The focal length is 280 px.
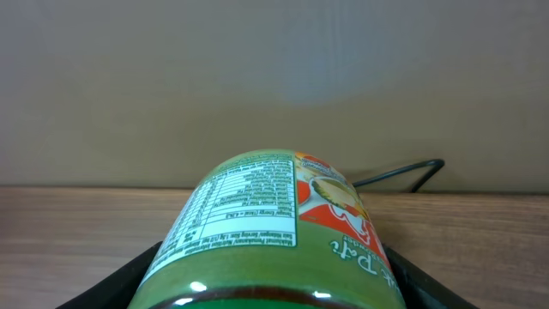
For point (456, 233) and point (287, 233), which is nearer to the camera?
point (287, 233)

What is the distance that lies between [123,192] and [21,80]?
188 mm

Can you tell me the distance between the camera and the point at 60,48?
0.858 feet

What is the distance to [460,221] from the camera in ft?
0.897

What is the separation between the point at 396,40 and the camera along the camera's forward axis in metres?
0.195

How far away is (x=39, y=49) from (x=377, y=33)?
1.014 ft

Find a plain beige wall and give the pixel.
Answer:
(256, 77)

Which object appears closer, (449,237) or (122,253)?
(449,237)

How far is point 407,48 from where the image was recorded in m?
0.198

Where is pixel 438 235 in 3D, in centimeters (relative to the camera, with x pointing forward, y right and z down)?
(27.0, 16.3, 8.0)

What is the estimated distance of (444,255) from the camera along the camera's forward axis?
25.7cm

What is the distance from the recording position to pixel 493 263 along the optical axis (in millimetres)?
244

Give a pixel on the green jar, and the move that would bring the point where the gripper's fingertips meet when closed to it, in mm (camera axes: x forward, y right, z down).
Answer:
(267,227), offset (-31, -1, -18)

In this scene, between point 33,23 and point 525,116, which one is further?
point 33,23

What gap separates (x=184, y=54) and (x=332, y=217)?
0.719 feet

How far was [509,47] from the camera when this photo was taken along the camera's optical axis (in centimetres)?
18.4

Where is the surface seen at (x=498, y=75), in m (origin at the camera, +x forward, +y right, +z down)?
(0.200, 0.164, -0.057)

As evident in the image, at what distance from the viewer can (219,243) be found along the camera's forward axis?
62 millimetres

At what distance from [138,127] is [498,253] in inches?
15.43
